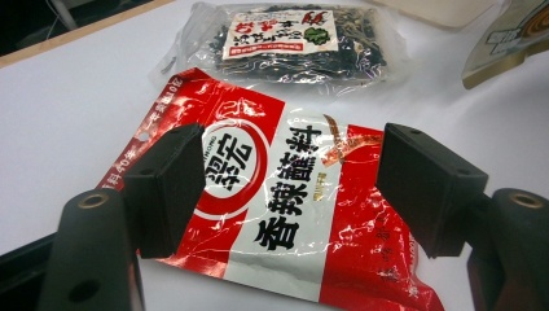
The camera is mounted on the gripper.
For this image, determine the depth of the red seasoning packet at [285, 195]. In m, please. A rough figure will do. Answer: 0.20 m.
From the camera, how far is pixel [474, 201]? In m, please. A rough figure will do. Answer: 0.08 m.
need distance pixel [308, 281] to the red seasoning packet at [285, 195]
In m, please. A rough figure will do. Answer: 0.06 m.
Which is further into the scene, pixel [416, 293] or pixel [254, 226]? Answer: Pixel [254, 226].
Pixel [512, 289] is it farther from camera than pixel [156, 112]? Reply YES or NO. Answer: NO.
